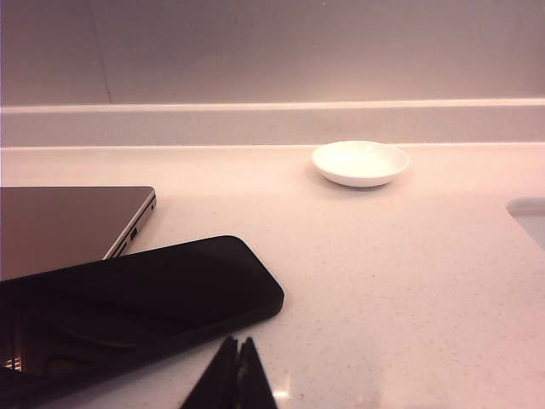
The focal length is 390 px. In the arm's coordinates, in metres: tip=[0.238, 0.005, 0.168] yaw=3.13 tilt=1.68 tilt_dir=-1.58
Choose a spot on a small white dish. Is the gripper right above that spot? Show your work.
Small white dish: pixel (360, 163)
Where the gripper would land: below the image
Offset right in the image ~ 0.095 m
Offset up in the image ~ 0.347 m
Image right, in the arm's axes = (cos(yaw), sin(yaw)) = (cos(3.13), sin(3.13)) = (-1.000, 0.012)
Image up, in the arm's axes = (-sin(yaw), cos(yaw)) = (-0.012, -1.000)
Move = offset right * image right + offset up * image up = 0.095 * (-1.000, 0.012) + 0.347 * (-0.012, -1.000) = (-0.099, -0.346) m
Target = tip + move = (0.238, 0.005) + (-0.099, -0.346) = (0.139, -0.341) m
Distance to move = sqrt((-0.099)**2 + (-0.346)**2) = 0.360 m
Lined up (within 0.02 m)? 0.360 >= 0.02, so no
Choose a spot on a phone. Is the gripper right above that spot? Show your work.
Phone: pixel (129, 311)
Where the gripper would land: below the image
Offset right in the image ~ -0.079 m
Offset up in the image ~ 0.101 m
Image right, in the arm's axes = (cos(yaw), sin(yaw)) = (cos(3.13), sin(3.13)) = (-1.000, 0.012)
Image up, in the arm's axes = (-sin(yaw), cos(yaw)) = (-0.012, -1.000)
Move = offset right * image right + offset up * image up = -0.079 * (-1.000, 0.012) + 0.101 * (-0.012, -1.000) = (0.078, -0.102) m
Target = tip + move = (0.238, 0.005) + (0.078, -0.102) = (0.316, -0.097) m
Distance to move = sqrt(0.078**2 + (-0.102)**2) = 0.128 m
Lined up (within 0.02 m)? 0.128 >= 0.02, so no
